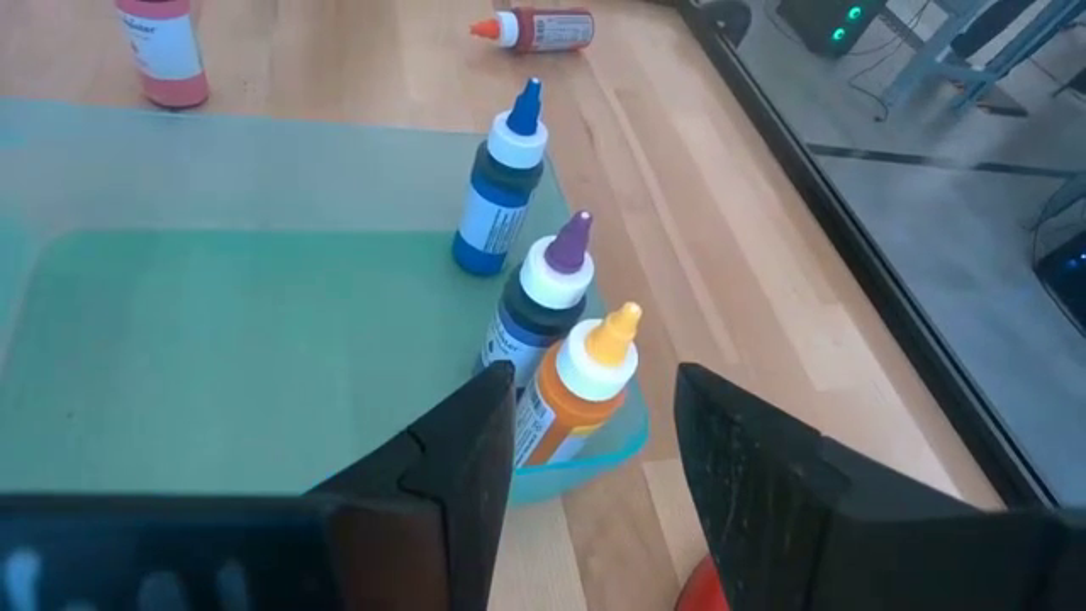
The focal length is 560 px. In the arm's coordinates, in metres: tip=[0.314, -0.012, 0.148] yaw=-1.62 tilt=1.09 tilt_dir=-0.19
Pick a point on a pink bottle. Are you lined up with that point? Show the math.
Pink bottle: at (179, 56)
Where the gripper would land if lowered straight down: (463, 595)
Offset right in the picture ≈ -0.198 m
Offset up in the picture ≈ 0.254 m
Picture right, in the arm's axes = (cos(yaw), sin(yaw)) = (cos(-1.62), sin(-1.62)) = (-0.049, -0.999)
Picture up, in the arm's axes = (-sin(yaw), cos(yaw)) = (0.999, -0.049)
Move = offset right × picture right + offset up × picture up = -0.198 × (-0.049, -0.999) + 0.254 × (0.999, -0.049) = (0.263, 0.185) m
Target = tip + move = (0.314, -0.012) + (0.263, 0.185) = (0.577, 0.173) m
Distance to move = √(0.263² + 0.185²) = 0.322 m
Lined up (within 0.02 m)? 0.322 ≥ 0.02, so no
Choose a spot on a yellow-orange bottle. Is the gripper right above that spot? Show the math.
Yellow-orange bottle: at (574, 396)
Where the gripper would land if lowered straight down: (463, 595)
Offset right in the picture ≈ 0.024 m
Offset up in the picture ≈ 0.050 m
Picture right, in the arm's axes = (cos(yaw), sin(yaw)) = (cos(-1.62), sin(-1.62)) = (-0.049, -0.999)
Picture up, in the arm's axes = (-sin(yaw), cos(yaw)) = (0.999, -0.049)
Move = offset right × picture right + offset up × picture up = 0.024 × (-0.049, -0.999) + 0.050 × (0.999, -0.049) = (0.049, -0.026) m
Target = tip + move = (0.314, -0.012) + (0.049, -0.026) = (0.363, -0.038) m
Distance to move = √(0.049² + (-0.026)²) = 0.055 m
Lined up (within 0.02 m)? 0.055 ≥ 0.02, so no
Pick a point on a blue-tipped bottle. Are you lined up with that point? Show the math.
Blue-tipped bottle: at (506, 170)
Where the gripper would land if lowered straight down: (463, 595)
Offset right in the picture ≈ -0.009 m, ignoring height (the point only appears right of the landing spot because of the viewpoint)
Offset up in the picture ≈ 0.167 m
Picture right, in the arm's axes = (cos(yaw), sin(yaw)) = (cos(-1.62), sin(-1.62)) = (-0.049, -0.999)
Picture up, in the arm's axes = (-sin(yaw), cos(yaw)) = (0.999, -0.049)
Move = offset right × picture right + offset up × picture up = -0.009 × (-0.049, -0.999) + 0.167 × (0.999, -0.049) = (0.167, 0.001) m
Target = tip + move = (0.314, -0.012) + (0.167, 0.001) = (0.481, -0.011) m
Distance to move = √(0.167² + 0.001²) = 0.167 m
Lined up (within 0.02 m)? 0.167 ≥ 0.02, so no
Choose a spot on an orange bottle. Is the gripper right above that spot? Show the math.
Orange bottle: at (530, 31)
Where the gripper would land if lowered straight down: (463, 595)
Offset right in the picture ≈ 0.007 m
Offset up in the picture ≈ 0.422 m
Picture right, in the arm's axes = (cos(yaw), sin(yaw)) = (cos(-1.62), sin(-1.62)) = (-0.049, -0.999)
Picture up, in the arm's axes = (-sin(yaw), cos(yaw)) = (0.999, -0.049)
Move = offset right × picture right + offset up × picture up = 0.007 × (-0.049, -0.999) + 0.422 × (0.999, -0.049) = (0.421, -0.028) m
Target = tip + move = (0.314, -0.012) + (0.421, -0.028) = (0.735, -0.040) m
Distance to move = √(0.421² + (-0.028)²) = 0.422 m
Lined up (within 0.02 m)? 0.422 ≥ 0.02, so no
